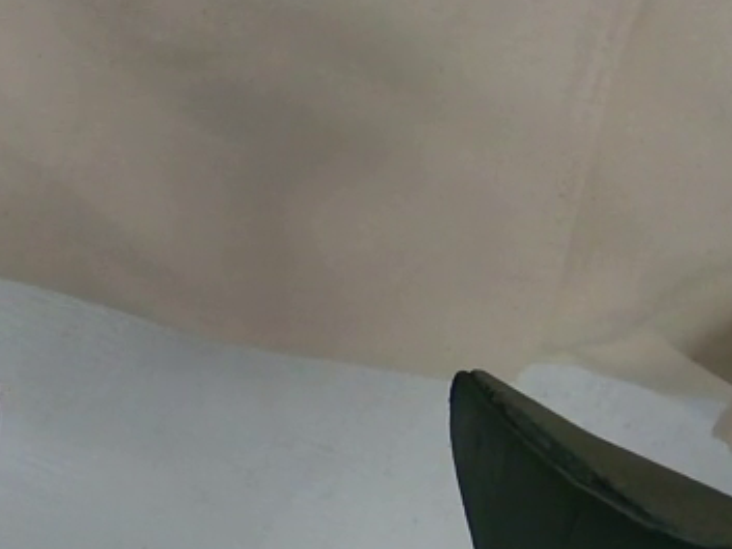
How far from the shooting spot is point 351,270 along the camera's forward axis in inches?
10.32

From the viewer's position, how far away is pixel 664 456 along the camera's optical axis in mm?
337

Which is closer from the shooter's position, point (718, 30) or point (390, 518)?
point (718, 30)

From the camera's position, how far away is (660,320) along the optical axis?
0.31 m

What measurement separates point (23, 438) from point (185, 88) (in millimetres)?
124

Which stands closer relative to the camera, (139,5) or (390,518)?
(139,5)

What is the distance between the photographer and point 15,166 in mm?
217

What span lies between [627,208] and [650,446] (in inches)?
4.10

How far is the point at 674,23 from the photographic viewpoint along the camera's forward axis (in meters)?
0.26

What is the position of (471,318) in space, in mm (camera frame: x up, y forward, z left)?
(-15, 283, -35)

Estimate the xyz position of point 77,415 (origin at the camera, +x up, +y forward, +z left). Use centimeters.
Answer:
(-4.6, 25.4, 9.3)

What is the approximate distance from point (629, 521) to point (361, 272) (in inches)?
7.25

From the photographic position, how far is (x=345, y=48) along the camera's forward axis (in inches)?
9.17

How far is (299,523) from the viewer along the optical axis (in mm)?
299

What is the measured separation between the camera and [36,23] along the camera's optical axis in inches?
8.06

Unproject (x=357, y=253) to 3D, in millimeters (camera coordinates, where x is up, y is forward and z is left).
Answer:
(7, 261, 3)

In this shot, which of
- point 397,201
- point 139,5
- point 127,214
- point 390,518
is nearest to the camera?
point 139,5

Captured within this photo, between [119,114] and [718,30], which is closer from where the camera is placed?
[119,114]

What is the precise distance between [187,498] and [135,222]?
0.10 metres

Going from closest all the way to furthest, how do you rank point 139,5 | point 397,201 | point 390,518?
point 139,5, point 397,201, point 390,518

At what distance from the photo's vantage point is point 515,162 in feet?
0.87

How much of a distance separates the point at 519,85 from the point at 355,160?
0.05 meters

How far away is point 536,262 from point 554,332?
3.0 centimetres
